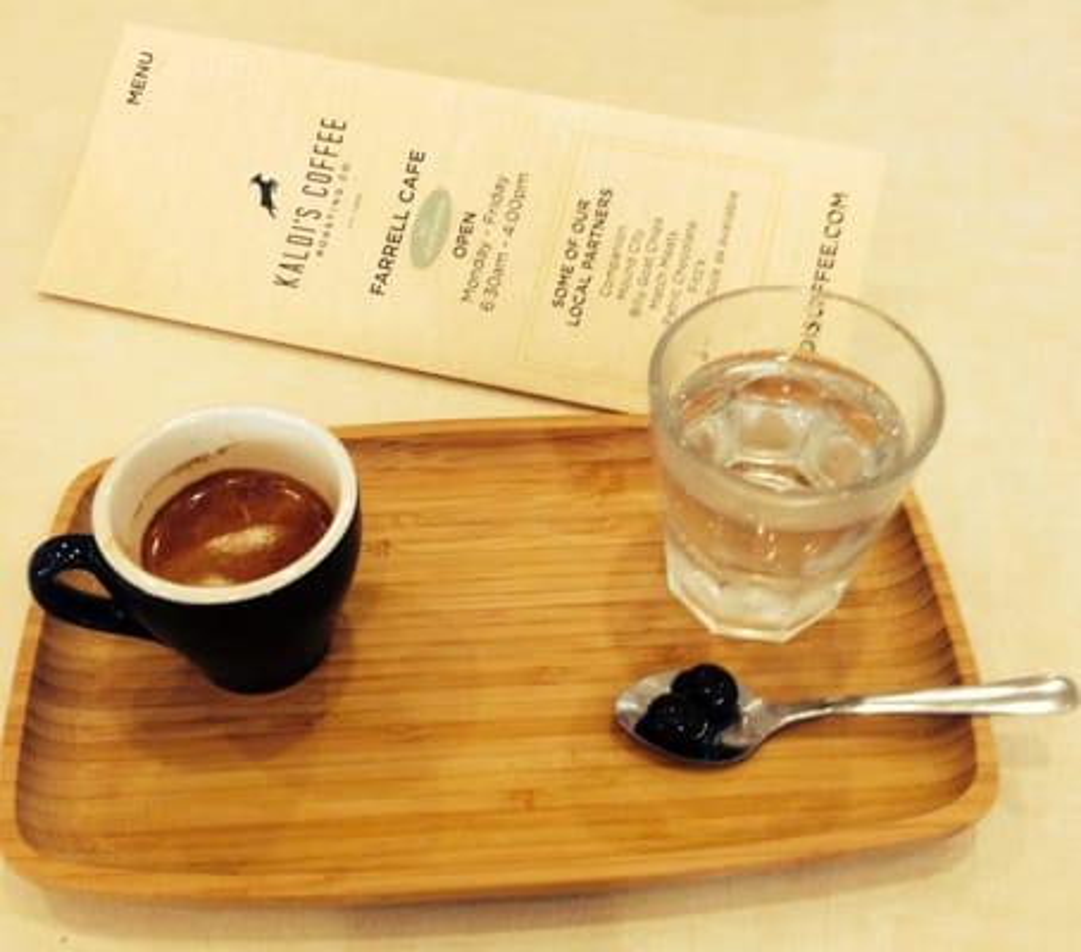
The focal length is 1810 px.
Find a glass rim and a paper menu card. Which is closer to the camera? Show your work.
Glass rim: pixel (801, 493), depth ≈ 39.7 cm
Paper menu card: pixel (434, 213), depth ≈ 51.5 cm
Compare the depths: 39.7 < 51.5
Answer: glass rim
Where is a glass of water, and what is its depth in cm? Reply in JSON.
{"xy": [782, 451], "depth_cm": 46.0}
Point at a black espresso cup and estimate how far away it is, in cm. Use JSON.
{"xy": [213, 615], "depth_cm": 38.2}
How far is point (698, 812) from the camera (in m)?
0.403
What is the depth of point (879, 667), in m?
0.429
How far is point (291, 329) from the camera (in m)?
0.501
